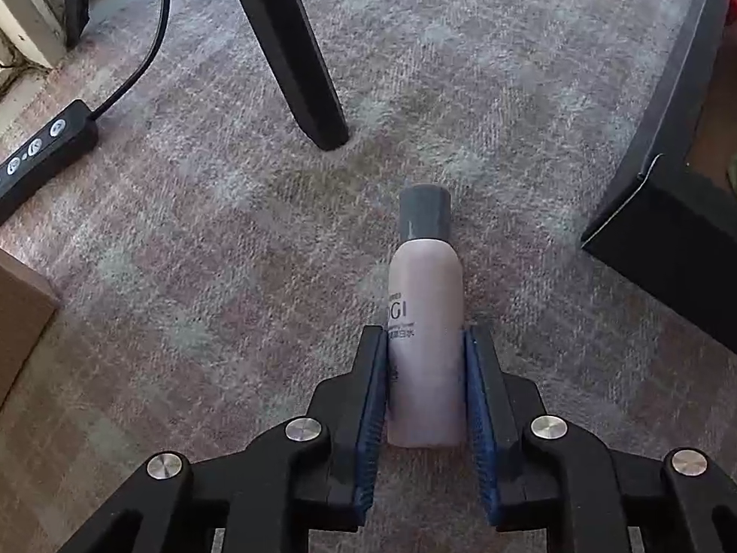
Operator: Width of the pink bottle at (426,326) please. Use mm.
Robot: approximately 19 mm
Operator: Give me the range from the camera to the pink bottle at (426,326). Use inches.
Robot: approximately 4.3 in
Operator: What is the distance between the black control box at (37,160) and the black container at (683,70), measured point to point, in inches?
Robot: approximately 9.0 in
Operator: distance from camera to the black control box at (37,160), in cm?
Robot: approximately 13.3 cm
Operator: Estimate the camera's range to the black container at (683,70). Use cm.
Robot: approximately 11.5 cm
